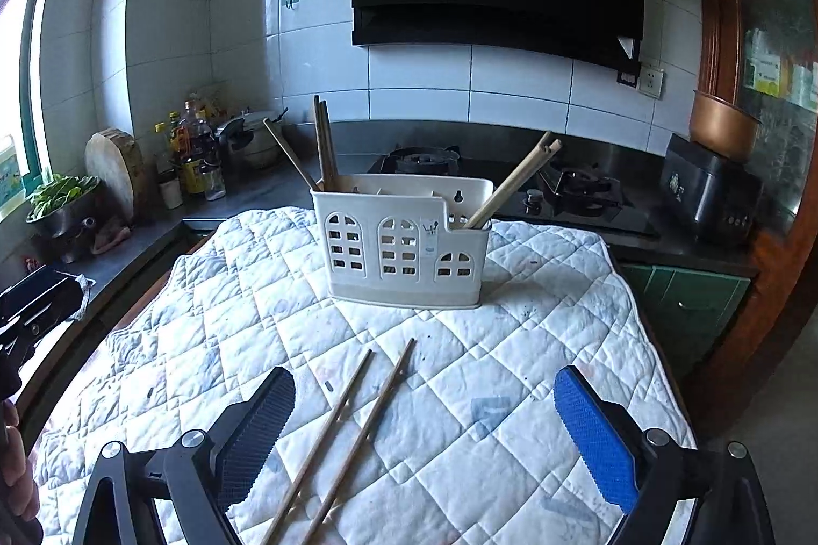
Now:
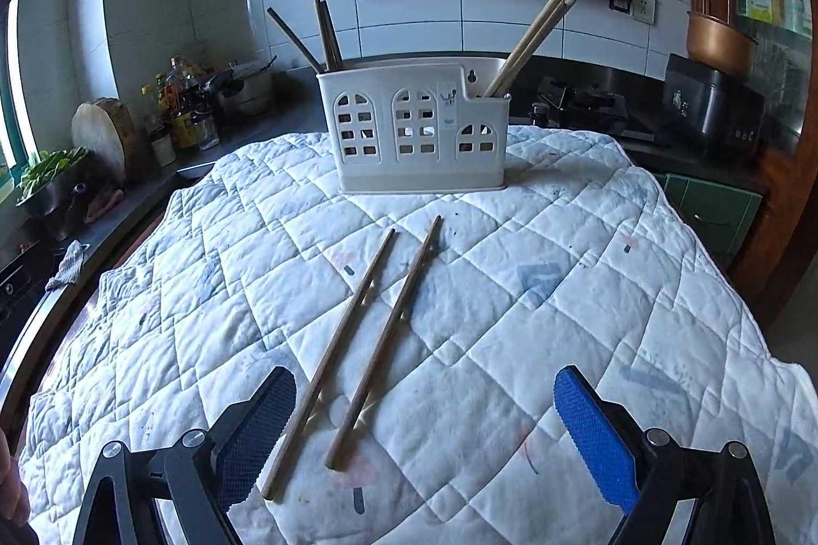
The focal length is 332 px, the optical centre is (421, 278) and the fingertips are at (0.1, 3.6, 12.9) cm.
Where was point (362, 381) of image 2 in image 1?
[331, 488]
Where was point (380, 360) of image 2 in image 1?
[346, 473]
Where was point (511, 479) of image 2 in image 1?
out of view
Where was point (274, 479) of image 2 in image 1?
out of view
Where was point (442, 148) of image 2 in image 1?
[422, 271]
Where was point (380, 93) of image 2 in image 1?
[368, 218]
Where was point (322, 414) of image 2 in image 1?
[300, 508]
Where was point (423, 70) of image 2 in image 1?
[408, 202]
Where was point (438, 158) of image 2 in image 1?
[418, 280]
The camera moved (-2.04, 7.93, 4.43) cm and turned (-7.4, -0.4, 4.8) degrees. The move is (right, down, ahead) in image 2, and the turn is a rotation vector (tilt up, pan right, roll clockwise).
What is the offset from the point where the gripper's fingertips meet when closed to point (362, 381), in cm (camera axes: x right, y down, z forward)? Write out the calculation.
Same point in image 1: (331, 488)
Lens distortion: too large to triangulate
Depth by eye ≈ 19.0 cm
Right of the camera ≈ -3.6 cm
Down from the camera ≈ 6.2 cm
From the fingertips = (right, down, depth) - fingertips = (-3.6, 6.2, 19.0) - (0.1, 3.6, 12.9) = (-3.7, 2.6, 6.1) cm
Between the fingers? no
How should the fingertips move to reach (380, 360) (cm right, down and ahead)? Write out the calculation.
Same point in image 1: (346, 473)
Lens distortion: too large to triangulate
Depth by eye ≈ 20.5 cm
Right of the camera ≈ -2.6 cm
Down from the camera ≈ 5.2 cm
From the fingertips = (right, down, depth) - fingertips = (-2.6, 5.2, 20.5) - (0.1, 3.6, 12.9) = (-2.7, 1.6, 7.6) cm
Between the fingers? no
